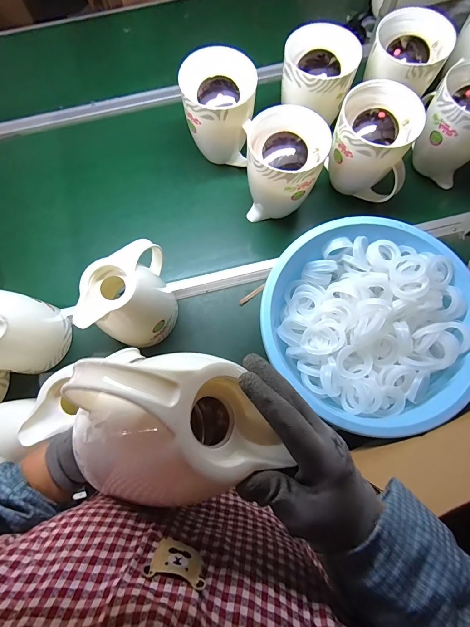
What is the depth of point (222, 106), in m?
0.64
